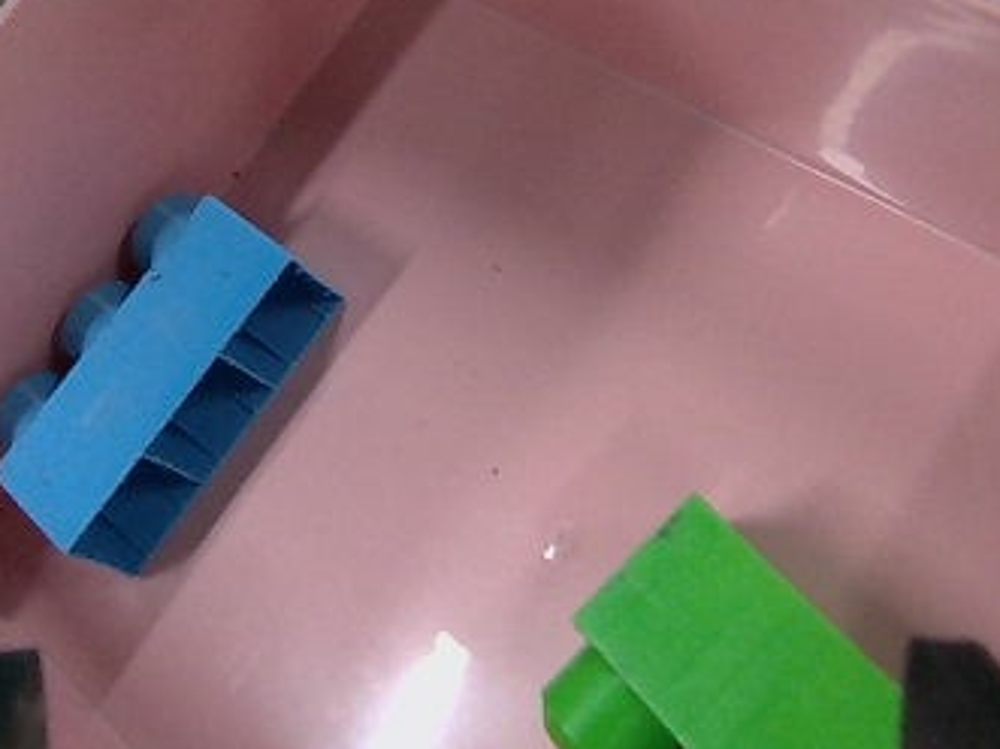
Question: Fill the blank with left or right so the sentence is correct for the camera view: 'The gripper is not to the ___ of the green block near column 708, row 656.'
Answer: right

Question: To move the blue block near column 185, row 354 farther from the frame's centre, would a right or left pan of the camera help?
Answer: right

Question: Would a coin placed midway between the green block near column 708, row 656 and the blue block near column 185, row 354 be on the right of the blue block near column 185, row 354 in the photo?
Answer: yes

